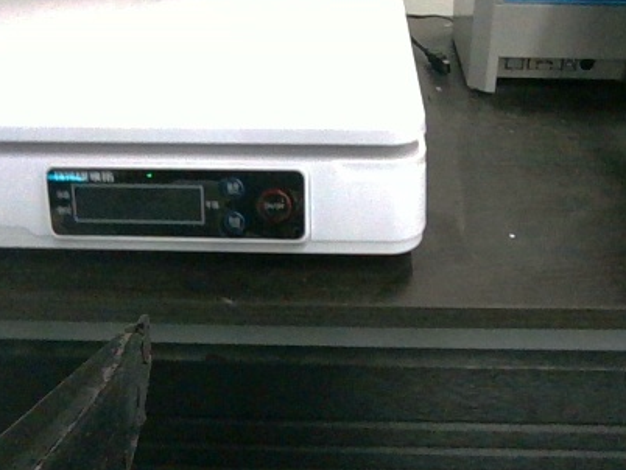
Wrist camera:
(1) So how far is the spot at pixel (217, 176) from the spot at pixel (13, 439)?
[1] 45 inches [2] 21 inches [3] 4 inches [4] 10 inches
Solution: [4] 10 inches
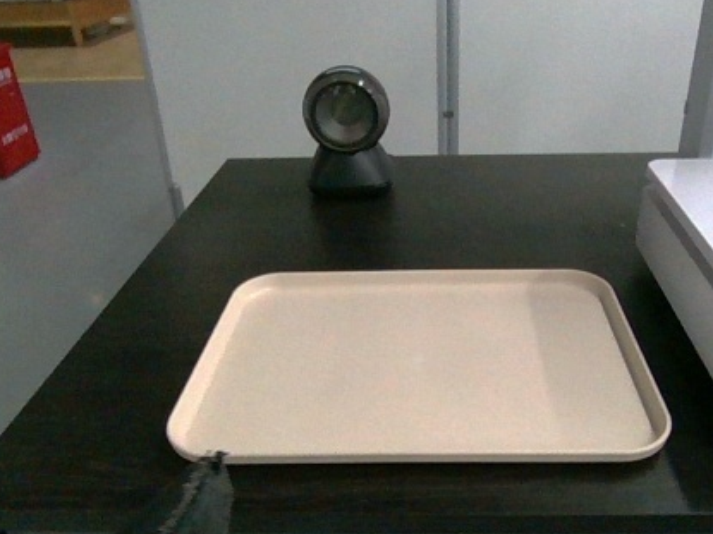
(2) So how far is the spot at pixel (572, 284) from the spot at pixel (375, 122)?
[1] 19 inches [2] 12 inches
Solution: [2] 12 inches
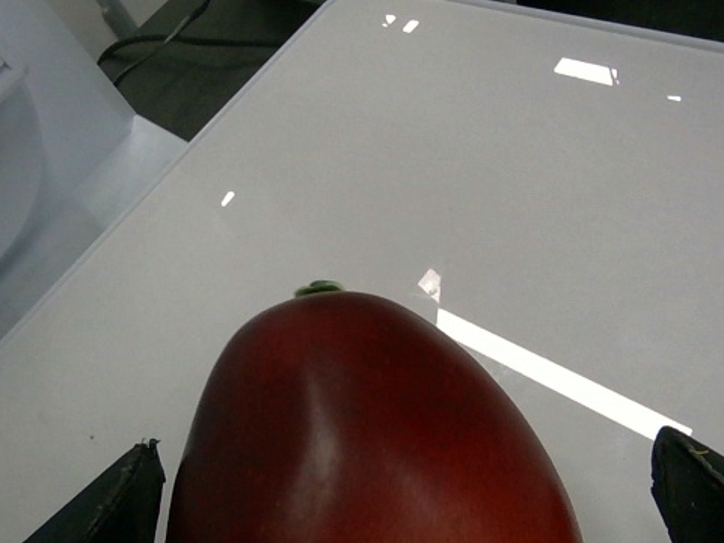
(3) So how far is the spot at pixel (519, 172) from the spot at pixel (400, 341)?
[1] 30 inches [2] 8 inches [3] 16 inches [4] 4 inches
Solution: [4] 4 inches
